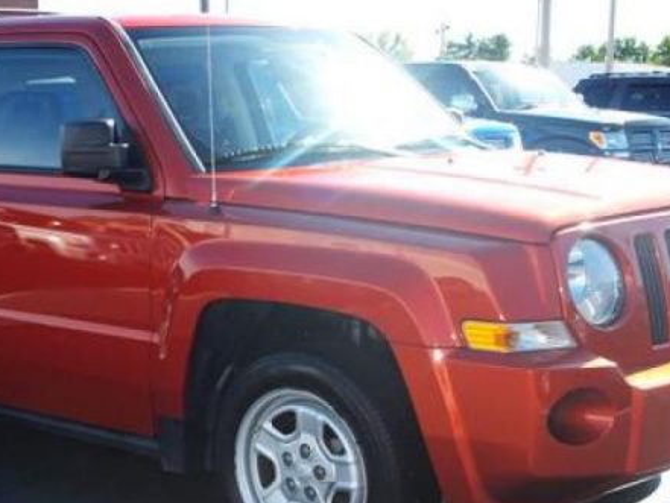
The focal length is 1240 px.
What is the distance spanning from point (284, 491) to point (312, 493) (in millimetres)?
114

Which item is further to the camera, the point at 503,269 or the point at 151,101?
the point at 151,101

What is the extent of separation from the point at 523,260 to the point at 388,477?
2.67 feet

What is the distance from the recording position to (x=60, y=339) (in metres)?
4.71

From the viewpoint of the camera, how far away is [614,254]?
388 cm

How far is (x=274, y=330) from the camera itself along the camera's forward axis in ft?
14.1

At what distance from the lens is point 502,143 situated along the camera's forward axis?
12.2 metres

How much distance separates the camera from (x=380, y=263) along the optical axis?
3846 millimetres

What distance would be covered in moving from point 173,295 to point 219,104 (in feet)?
2.75

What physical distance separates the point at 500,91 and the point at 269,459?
11.5 meters

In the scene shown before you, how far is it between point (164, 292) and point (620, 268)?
1.55m

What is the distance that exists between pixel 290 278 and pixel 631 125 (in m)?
11.3

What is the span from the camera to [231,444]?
14.1ft

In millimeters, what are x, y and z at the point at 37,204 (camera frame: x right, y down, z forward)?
(-1154, -185, 4748)

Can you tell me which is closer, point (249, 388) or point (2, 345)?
point (249, 388)

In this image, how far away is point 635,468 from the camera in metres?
3.73

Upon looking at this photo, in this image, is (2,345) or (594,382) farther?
(2,345)

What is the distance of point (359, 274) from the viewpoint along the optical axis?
385 centimetres

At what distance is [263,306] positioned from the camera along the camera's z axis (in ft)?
13.8

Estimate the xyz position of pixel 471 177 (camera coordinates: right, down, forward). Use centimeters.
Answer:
(46, -25, 430)

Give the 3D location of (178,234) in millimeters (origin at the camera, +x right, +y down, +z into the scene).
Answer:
(-548, -59, 4322)
